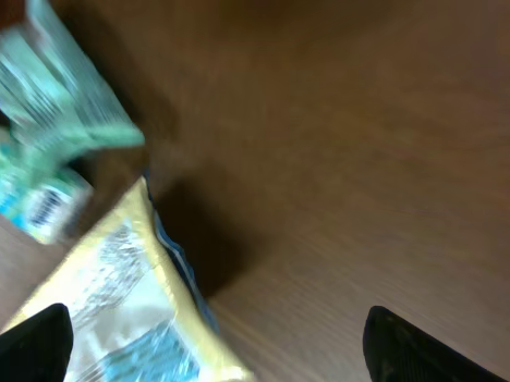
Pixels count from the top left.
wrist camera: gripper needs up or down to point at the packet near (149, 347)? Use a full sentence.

To be aimed dead at the packet near (149, 347), I should move in my camera view down.

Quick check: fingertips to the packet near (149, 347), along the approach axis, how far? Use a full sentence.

Depth-wise, along the approach, the packet near (149, 347) lies in front of the fingers by 6.9 cm.

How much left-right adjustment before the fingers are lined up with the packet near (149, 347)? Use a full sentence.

The left/right gap between the gripper fingers and the packet near (149, 347) measures 3.7 cm to the left.

